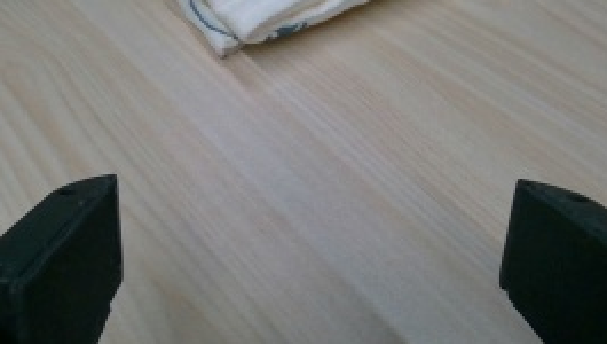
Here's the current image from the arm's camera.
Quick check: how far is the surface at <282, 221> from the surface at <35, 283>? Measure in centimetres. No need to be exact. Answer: Roughly 9 centimetres.
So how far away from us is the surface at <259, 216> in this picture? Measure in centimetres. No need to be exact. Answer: Looks like 15 centimetres.
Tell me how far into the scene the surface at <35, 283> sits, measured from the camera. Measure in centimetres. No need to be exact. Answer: Its depth is about 6 centimetres.
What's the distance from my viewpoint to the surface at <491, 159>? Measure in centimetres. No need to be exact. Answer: It's roughly 16 centimetres from the lens.
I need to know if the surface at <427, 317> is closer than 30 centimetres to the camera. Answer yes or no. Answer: Yes
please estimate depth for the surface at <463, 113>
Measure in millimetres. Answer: About 174 millimetres.
